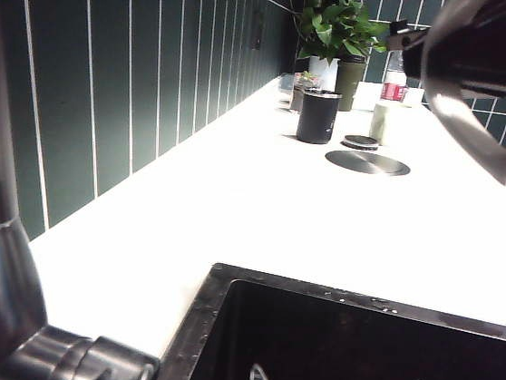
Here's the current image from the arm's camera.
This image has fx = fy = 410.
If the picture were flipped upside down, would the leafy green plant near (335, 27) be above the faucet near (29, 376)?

no

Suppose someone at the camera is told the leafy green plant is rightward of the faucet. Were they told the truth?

yes

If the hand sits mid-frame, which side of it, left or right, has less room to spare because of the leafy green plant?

right

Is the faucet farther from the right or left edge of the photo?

right

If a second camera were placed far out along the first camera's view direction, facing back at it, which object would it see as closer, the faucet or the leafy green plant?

the leafy green plant

